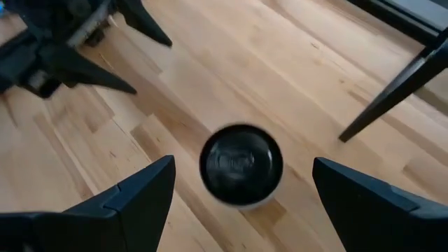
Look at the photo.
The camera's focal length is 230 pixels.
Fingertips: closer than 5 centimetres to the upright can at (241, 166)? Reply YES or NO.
YES
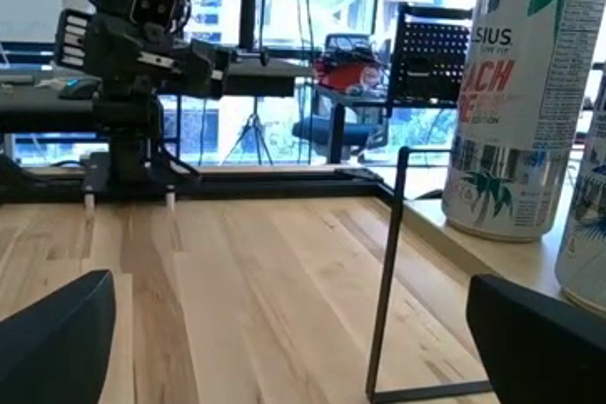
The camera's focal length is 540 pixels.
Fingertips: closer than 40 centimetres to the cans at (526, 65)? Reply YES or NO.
YES
